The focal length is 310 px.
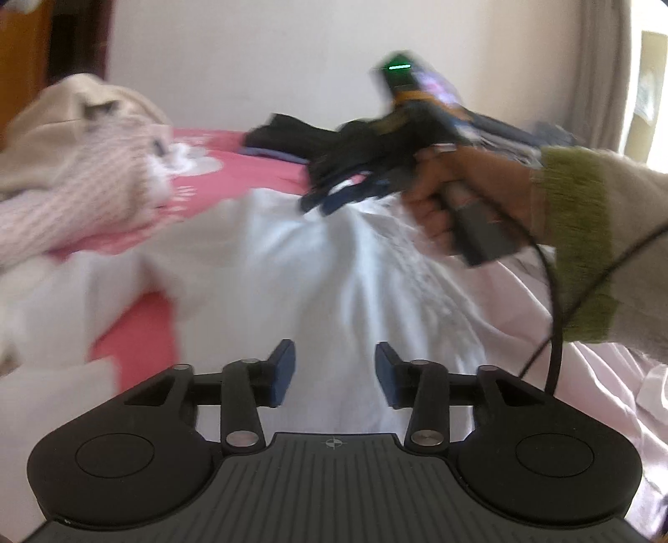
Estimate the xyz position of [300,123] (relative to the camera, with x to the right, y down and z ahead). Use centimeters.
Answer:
(-7.7, -35.3, 66.1)

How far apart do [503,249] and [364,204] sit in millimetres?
242

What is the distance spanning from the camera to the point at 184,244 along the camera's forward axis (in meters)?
0.256

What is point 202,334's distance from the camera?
18.8 cm

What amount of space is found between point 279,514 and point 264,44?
159.1 cm

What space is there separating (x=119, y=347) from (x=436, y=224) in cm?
25.3

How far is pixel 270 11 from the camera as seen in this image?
3.406ft

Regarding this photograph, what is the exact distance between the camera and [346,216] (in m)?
0.376

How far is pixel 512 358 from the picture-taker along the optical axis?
0.704 ft

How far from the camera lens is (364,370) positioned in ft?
0.673

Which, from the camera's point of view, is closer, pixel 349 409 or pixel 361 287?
pixel 349 409

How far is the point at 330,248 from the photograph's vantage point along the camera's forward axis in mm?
317

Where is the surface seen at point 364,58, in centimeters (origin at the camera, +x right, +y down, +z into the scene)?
(14.0, -101.2, 119.8)

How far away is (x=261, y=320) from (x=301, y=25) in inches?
57.92

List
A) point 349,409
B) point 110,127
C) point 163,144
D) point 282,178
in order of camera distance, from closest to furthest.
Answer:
point 349,409 → point 110,127 → point 163,144 → point 282,178

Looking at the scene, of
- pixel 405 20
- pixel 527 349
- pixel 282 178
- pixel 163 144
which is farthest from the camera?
pixel 405 20

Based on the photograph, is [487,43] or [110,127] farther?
[487,43]

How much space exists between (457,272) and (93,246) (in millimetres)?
383

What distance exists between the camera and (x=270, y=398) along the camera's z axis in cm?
9.4

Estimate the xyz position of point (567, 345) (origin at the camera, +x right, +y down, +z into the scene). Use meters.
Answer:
(0.199, 0.058, 0.211)

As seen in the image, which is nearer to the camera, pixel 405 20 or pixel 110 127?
pixel 110 127

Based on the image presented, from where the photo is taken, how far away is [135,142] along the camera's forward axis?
0.280 meters

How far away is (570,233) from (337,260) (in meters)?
0.205
